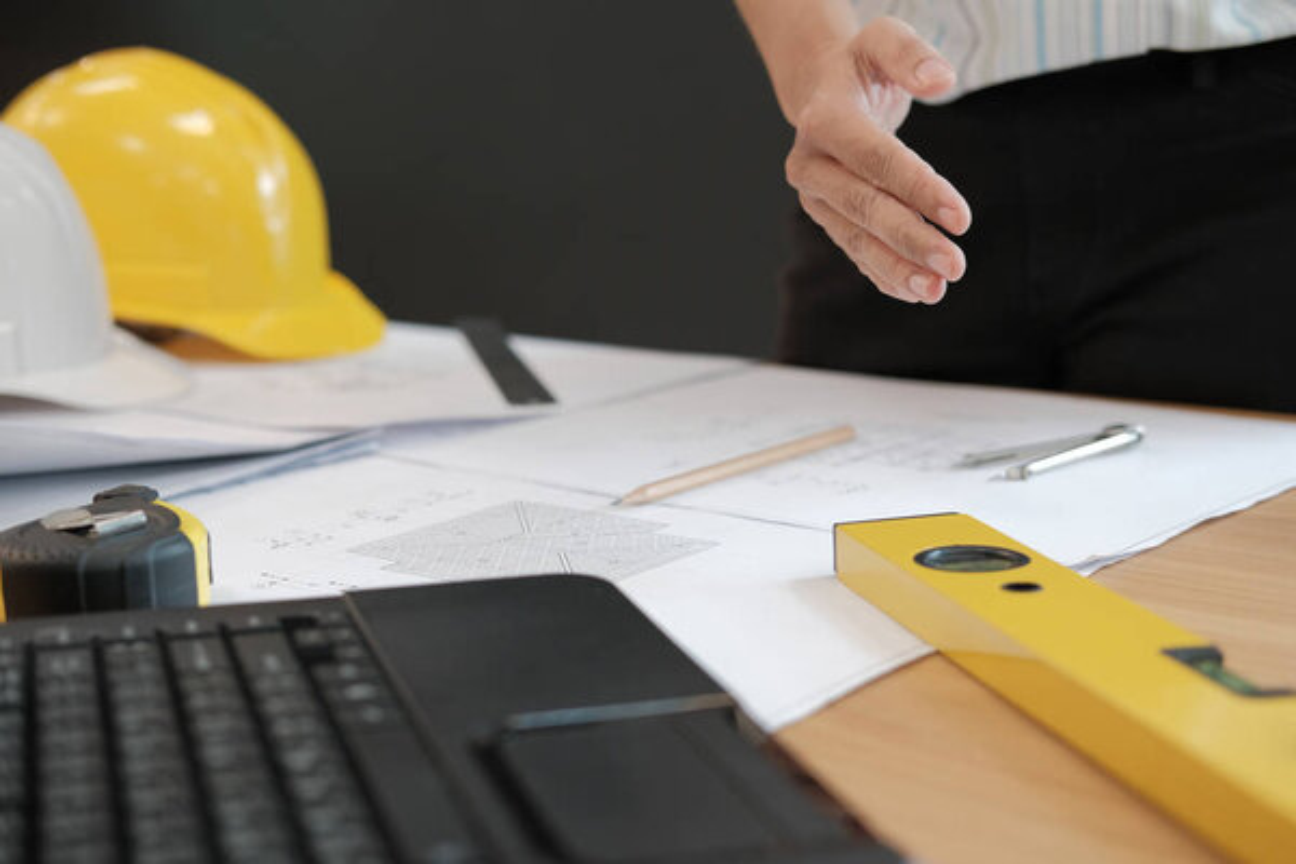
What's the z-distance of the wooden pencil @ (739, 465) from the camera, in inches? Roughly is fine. Looks like 50 in.
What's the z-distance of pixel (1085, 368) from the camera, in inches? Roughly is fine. Looks like 60 in.
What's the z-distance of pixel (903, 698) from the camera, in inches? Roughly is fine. Looks like 37 in.
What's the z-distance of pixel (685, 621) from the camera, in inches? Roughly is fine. Looks like 40 in.
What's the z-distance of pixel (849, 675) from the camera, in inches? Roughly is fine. Looks like 37 in.
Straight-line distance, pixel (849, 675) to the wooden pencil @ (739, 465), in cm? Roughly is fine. Straight line: 33 cm.
